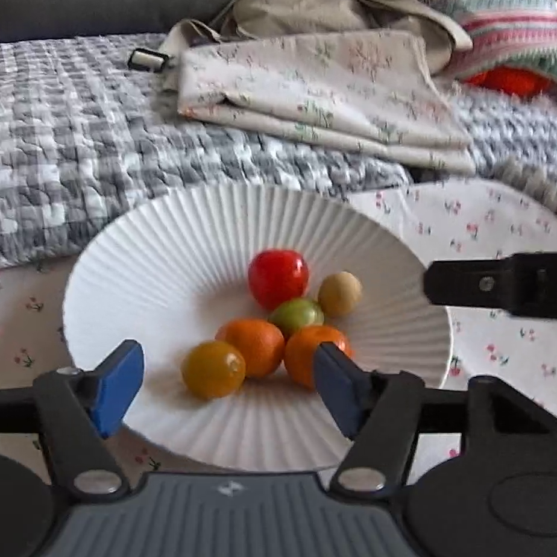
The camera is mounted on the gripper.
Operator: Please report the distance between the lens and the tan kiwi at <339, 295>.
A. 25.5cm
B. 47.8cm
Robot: A
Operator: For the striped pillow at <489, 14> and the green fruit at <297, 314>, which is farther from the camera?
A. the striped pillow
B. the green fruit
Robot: A
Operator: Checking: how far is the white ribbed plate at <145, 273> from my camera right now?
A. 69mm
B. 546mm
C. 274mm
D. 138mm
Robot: C
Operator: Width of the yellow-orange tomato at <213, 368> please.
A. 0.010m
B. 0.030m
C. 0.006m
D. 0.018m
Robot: B
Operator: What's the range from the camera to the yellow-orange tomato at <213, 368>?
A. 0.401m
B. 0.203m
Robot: B
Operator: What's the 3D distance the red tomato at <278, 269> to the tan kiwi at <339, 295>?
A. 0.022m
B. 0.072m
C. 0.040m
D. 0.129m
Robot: C
